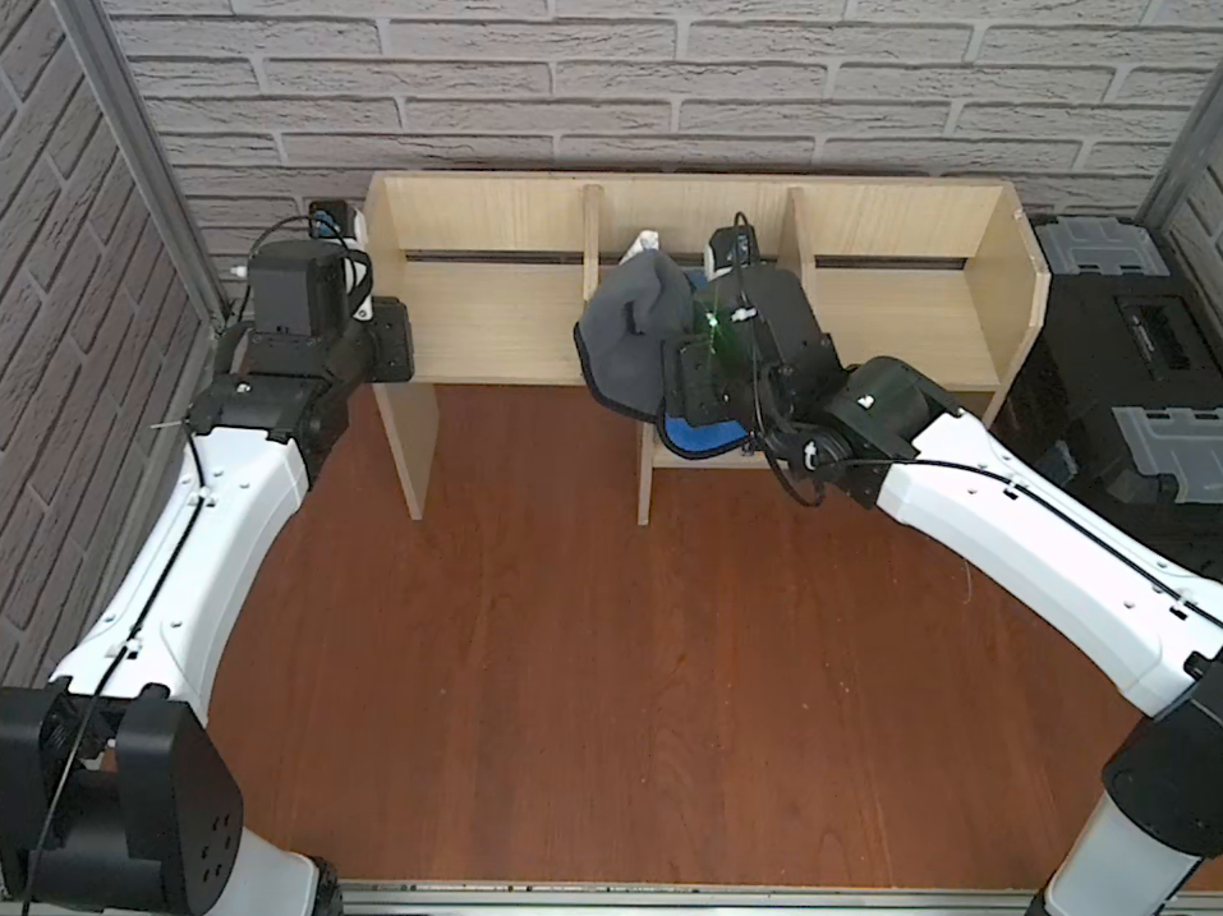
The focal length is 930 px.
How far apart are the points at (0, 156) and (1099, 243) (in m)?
1.132
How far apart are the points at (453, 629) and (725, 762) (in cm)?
30.0
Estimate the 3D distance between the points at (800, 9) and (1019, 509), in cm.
64.5
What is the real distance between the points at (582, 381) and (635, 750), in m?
0.358
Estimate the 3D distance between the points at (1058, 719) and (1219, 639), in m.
0.504
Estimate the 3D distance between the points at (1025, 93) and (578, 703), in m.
0.813
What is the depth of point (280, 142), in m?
1.075
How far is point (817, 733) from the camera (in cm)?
88.9
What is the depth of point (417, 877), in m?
0.807
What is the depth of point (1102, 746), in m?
0.874
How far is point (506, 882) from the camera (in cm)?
81.7
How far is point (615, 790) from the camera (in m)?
0.846
